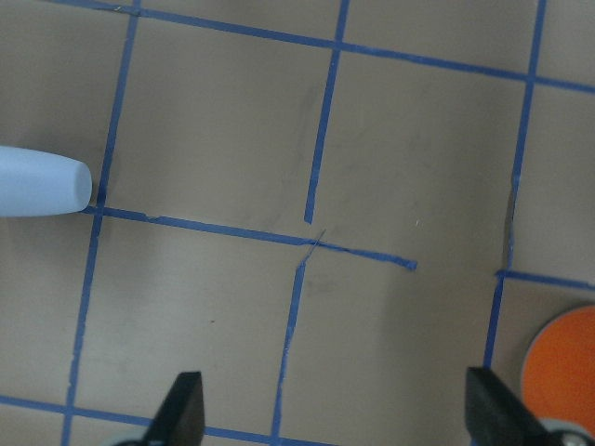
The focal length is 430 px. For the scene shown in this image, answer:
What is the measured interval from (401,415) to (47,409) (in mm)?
416

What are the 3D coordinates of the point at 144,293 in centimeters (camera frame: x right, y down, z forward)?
(-18.1, 8.1, 50.8)

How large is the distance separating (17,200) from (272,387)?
34.3 centimetres

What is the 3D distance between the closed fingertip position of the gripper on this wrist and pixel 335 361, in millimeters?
368

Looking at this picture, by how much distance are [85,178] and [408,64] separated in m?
0.397

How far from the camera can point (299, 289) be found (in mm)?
512

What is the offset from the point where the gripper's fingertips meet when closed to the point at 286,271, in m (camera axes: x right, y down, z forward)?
(-0.026, -0.002, 0.352)

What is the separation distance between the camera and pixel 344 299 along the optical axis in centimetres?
51.3

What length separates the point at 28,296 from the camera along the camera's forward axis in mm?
505

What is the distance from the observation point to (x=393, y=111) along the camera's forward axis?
20.43 inches

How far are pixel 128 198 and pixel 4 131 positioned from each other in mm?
168

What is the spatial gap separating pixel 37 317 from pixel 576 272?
644 mm

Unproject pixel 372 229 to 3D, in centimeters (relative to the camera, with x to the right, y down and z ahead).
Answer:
(8.8, 0.5, 51.5)

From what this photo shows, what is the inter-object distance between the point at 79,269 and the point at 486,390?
1.611 ft

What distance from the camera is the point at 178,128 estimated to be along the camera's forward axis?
0.513m

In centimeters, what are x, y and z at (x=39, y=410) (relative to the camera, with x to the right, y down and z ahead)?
(-30.4, 21.8, 50.4)

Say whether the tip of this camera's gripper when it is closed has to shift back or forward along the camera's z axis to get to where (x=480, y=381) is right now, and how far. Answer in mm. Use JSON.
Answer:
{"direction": "back", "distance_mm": 25}

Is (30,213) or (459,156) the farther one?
(459,156)

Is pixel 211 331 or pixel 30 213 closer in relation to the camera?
pixel 30 213

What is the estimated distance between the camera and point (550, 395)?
0.501 m

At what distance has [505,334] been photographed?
20.30 inches

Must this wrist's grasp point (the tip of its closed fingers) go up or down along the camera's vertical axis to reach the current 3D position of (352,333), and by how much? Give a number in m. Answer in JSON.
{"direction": "down", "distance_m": 0.071}

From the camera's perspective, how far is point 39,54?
0.510m

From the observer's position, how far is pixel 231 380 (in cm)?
50.8

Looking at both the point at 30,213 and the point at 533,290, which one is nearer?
the point at 30,213
